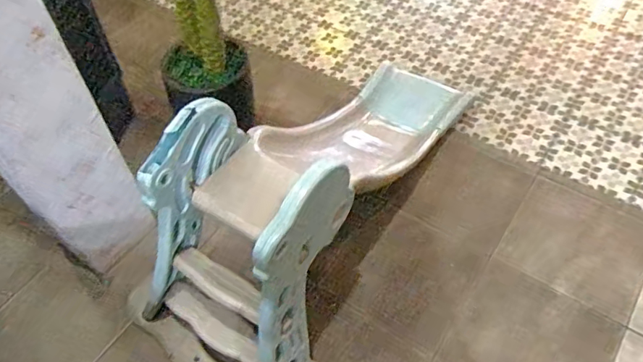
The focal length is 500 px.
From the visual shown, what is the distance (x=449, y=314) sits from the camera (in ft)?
5.021

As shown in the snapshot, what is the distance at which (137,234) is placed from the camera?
1594 millimetres

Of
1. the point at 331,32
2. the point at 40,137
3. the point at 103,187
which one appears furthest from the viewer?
the point at 331,32

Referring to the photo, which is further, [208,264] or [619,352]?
[619,352]

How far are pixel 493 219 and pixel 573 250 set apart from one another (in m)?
0.254

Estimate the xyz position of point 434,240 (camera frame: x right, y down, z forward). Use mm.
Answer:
(367, 199, 1696)

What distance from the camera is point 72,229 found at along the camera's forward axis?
56.24 inches

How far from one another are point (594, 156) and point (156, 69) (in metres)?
2.083

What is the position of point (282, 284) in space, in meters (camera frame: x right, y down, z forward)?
(-0.087, 0.223, 1.071)

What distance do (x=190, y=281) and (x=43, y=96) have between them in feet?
1.952

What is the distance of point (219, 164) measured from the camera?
48.02 inches

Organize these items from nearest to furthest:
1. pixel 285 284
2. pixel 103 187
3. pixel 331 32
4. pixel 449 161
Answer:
pixel 285 284 → pixel 103 187 → pixel 449 161 → pixel 331 32

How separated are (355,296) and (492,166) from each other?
2.470 ft

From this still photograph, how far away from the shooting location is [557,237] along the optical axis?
1.723 m

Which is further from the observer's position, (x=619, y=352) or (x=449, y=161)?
(x=449, y=161)

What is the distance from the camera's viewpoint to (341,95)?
2111mm

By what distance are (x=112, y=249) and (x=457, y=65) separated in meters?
1.590

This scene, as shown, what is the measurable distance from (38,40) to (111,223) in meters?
0.651

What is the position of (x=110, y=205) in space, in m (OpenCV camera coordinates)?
(-0.648, 0.075, 1.466)

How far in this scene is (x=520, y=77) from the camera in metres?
2.124

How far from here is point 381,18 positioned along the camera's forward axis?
241.7 centimetres

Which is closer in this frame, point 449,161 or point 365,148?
point 365,148

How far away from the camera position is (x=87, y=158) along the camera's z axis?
1.311 metres
